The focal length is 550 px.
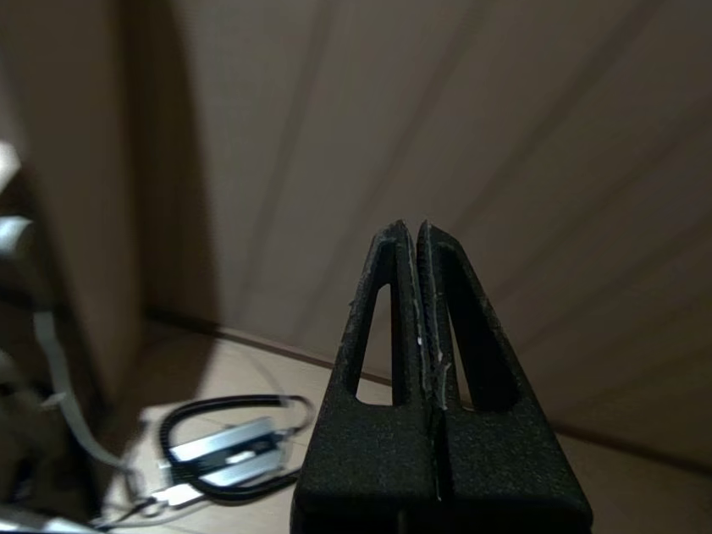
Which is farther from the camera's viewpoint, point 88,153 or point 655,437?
point 655,437

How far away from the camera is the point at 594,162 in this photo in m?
0.646

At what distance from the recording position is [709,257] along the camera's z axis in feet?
2.418

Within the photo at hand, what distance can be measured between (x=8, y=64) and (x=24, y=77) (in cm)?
2.9

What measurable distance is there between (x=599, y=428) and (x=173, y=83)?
48.38 inches

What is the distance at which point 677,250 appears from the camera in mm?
739

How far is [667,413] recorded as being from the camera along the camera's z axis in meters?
1.187

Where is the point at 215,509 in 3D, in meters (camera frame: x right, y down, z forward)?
(-0.281, 0.486, 1.102)

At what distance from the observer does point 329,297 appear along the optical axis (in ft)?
3.507

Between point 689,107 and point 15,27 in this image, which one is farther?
point 689,107

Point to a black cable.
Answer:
[173, 426]

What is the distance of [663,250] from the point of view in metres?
0.750

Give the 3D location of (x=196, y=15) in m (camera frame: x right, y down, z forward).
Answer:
(-0.173, -0.274, 0.592)

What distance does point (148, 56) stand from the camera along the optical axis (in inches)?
25.76

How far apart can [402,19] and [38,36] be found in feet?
1.067

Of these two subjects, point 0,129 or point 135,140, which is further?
point 135,140

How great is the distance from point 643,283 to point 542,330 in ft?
0.751

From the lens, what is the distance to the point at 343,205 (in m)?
0.824
